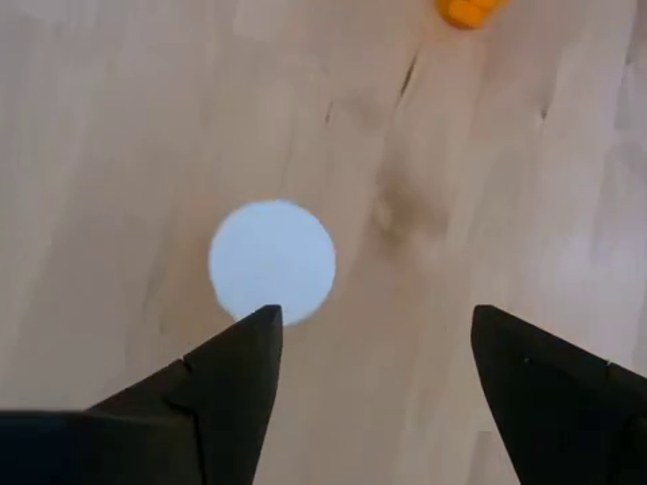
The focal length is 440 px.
Is the spot at pixel column 45, row 313 nearer the camera than the spot at pixel column 485, row 72 is? (Y/N)
Answer:
Y
Checking: how far is the spot at pixel column 88, row 108 from my camera right now? Use centimetres. Number only.
Answer:
19.7
Find the distance between the spot at pixel column 624, row 55 and the camera. Use centimetres. Number only.
Answer:
27.7
